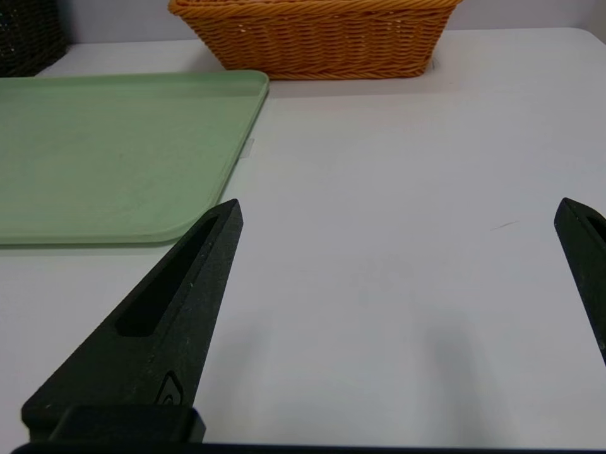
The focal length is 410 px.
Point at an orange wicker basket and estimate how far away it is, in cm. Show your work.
Location: (292, 38)
Edges: (201, 39), (437, 39)
Size in pixels = 437 - 201 = 236 px
Actual size ~ 24.4 cm
Distance = focal length * actual size / size in pixels = 410 * 24.4 / 236 = 42.4 cm
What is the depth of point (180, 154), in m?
0.347
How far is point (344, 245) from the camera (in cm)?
26.0
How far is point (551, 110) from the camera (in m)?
0.385
